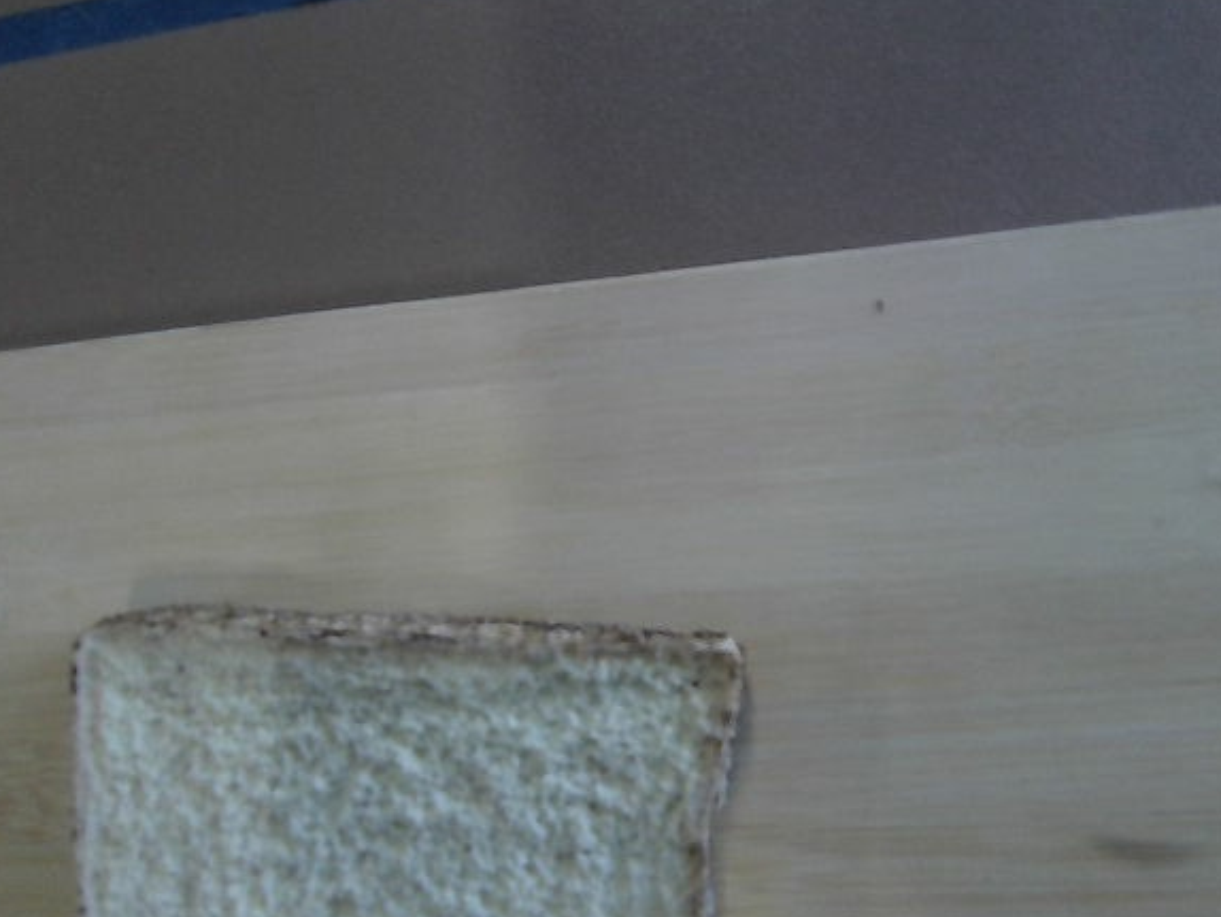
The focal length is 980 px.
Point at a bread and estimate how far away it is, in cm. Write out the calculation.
Pixel: (311, 786)
Endpoints: (77, 784), (724, 784)
Size in pixels = 724 - 77 = 647 px
Physical size ≈ 11.0 cm
Depth = focal length · physical size / size in pixels = 980 · 11.0 / 647 = 16.7 cm
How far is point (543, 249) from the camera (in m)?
0.186
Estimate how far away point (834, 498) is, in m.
0.161
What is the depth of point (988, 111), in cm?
17.4
